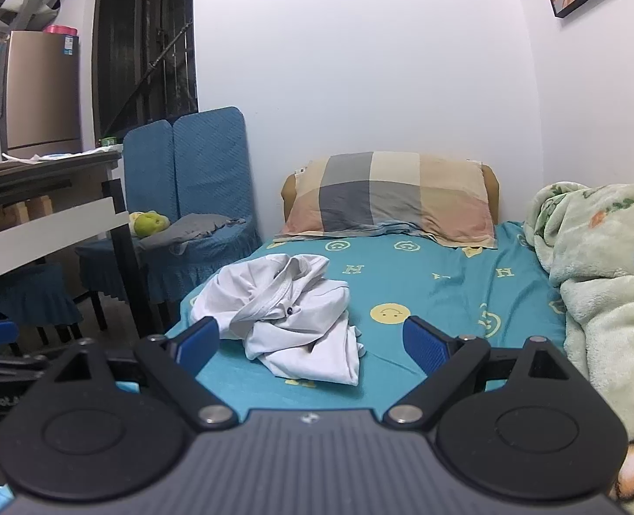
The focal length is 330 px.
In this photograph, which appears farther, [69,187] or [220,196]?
[220,196]

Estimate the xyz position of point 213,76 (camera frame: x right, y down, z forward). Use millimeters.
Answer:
(-487, -851, 1307)

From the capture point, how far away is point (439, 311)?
21.42 inches

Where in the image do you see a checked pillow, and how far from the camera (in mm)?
(394, 196), 1032 mm

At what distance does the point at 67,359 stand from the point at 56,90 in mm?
2168

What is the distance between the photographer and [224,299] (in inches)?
18.42

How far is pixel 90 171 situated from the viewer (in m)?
0.76

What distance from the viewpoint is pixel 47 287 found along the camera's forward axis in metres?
0.92

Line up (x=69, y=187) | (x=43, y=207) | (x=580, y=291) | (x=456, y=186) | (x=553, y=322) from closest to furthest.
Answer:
(x=580, y=291), (x=553, y=322), (x=43, y=207), (x=69, y=187), (x=456, y=186)

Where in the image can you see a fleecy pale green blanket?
[603,300]

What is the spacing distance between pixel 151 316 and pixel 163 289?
25.3 cm

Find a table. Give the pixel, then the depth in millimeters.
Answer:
(37, 233), 527 millimeters

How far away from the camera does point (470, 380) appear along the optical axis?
0.07 metres

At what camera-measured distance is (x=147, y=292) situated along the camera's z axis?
112.6cm

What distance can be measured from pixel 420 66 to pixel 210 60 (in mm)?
962

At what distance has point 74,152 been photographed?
152.5 cm

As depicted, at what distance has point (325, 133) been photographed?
50.25 inches

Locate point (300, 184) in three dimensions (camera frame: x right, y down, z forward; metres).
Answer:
(-0.063, -0.275, 1.200)

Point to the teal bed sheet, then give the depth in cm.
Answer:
[428,287], 63.5 cm

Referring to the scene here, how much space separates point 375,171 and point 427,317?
27.01 inches

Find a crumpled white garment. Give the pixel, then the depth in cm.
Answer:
(289, 318), 43.4 cm

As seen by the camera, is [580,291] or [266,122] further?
[266,122]
